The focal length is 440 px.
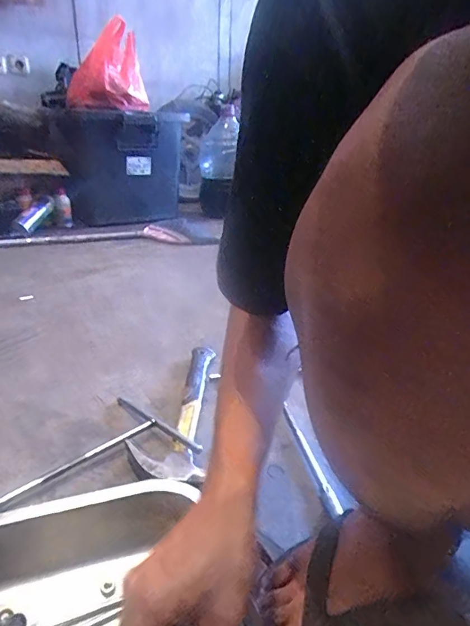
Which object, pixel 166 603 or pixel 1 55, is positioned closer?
pixel 166 603

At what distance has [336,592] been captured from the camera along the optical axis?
1.154ft

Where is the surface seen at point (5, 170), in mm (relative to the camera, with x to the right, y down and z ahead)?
(-983, -611, 1894)

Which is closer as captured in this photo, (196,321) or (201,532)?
(201,532)

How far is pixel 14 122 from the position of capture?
77.59 inches

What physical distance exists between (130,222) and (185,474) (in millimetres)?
1573

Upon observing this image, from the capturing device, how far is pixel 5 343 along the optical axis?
0.87 meters

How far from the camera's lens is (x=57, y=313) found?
1002mm

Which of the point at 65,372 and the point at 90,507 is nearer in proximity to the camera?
the point at 90,507

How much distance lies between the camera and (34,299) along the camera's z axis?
109.0 centimetres

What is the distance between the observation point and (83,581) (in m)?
0.40

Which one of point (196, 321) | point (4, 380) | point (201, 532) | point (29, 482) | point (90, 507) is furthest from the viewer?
point (196, 321)

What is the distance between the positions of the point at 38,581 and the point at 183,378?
0.37m

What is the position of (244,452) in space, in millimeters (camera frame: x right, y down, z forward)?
(7, 102, 322)

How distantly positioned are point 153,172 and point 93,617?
1770 millimetres

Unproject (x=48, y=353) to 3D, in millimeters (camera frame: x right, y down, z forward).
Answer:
(-338, 74, 800)

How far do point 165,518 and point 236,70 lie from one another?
2629 mm

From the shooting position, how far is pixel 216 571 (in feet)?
0.88

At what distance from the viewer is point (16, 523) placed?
385 mm

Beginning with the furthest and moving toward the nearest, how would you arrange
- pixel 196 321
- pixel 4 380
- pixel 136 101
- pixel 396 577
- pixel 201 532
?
pixel 136 101 > pixel 196 321 > pixel 4 380 > pixel 396 577 > pixel 201 532

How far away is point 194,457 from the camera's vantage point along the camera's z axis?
527 mm

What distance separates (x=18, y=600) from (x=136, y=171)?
5.483 ft

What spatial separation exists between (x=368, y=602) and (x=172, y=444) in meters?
0.28
